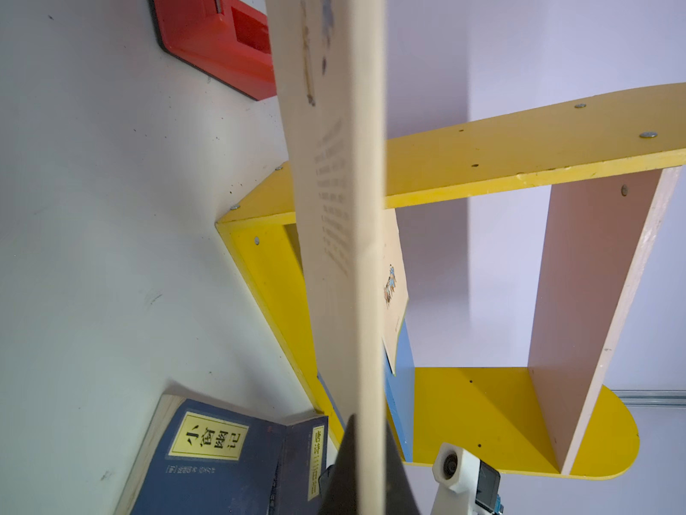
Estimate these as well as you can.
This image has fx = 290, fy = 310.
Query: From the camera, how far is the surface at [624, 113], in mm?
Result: 259 mm from the camera.
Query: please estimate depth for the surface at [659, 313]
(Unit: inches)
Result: Estimated at 25.8 in.
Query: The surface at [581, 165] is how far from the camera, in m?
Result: 0.205 m from the camera.
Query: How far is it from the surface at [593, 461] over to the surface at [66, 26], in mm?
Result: Best guess: 785 mm.
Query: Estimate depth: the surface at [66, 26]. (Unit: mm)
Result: Its depth is about 220 mm.
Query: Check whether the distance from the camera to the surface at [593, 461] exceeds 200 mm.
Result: Yes.
